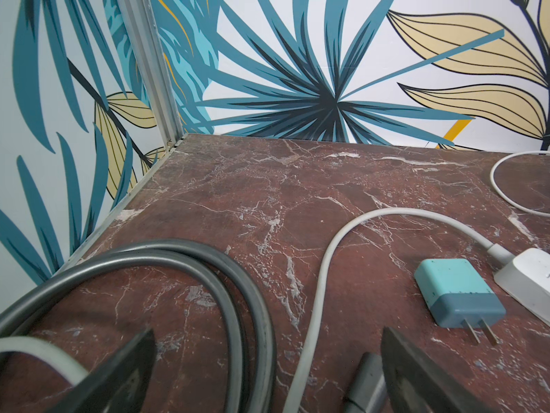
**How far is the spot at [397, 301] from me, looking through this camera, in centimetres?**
20.7 cm

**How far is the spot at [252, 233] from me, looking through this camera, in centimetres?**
25.8 cm

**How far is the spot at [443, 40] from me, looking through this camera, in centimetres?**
33.7 cm

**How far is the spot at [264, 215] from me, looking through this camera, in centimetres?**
27.8 cm

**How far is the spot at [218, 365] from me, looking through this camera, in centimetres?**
16.8 cm

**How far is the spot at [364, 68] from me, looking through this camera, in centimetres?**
36.8 cm

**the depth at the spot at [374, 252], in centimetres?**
24.2 cm

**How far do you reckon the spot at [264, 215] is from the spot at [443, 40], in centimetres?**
34.6 cm

